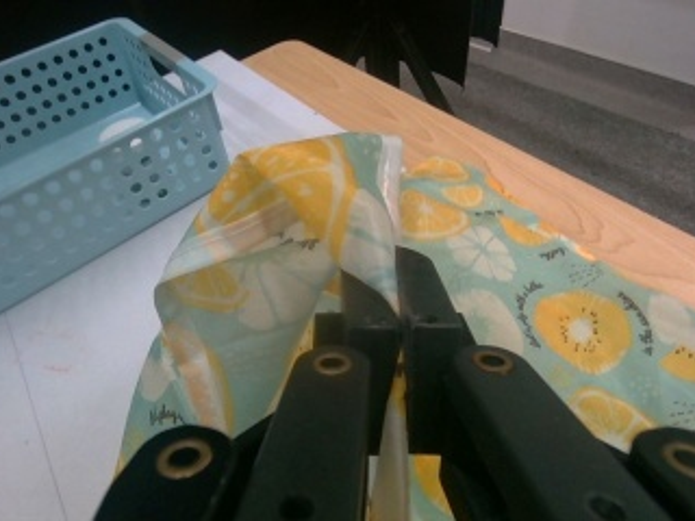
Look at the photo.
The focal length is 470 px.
farther from camera (point (177, 174) vs point (313, 81)): point (313, 81)
estimated depth of point (122, 74) (mm): 468
point (663, 378) camera depth (mm): 232
point (693, 55) depth value (mm): 1294
point (489, 179) range from camera (mm): 368
point (122, 27) depth (mm): 431
